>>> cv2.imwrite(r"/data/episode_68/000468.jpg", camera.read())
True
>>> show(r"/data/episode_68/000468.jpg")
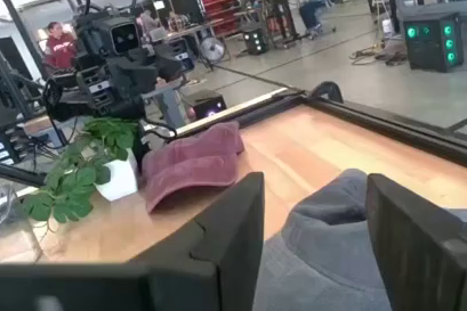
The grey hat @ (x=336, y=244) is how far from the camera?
11.7 inches.
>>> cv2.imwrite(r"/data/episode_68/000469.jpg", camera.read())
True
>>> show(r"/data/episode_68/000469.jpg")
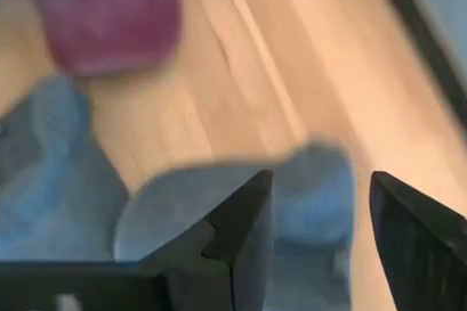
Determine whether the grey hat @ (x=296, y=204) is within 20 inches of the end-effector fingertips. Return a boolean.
True
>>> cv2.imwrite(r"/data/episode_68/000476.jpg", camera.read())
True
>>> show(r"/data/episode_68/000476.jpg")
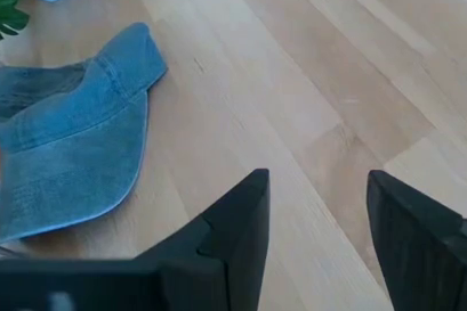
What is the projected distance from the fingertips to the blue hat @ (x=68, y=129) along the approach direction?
7.9 inches.
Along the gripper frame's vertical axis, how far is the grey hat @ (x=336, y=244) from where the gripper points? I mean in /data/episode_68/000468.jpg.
Down: 5.1 inches.
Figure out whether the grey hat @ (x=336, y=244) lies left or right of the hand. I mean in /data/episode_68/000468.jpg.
Right.
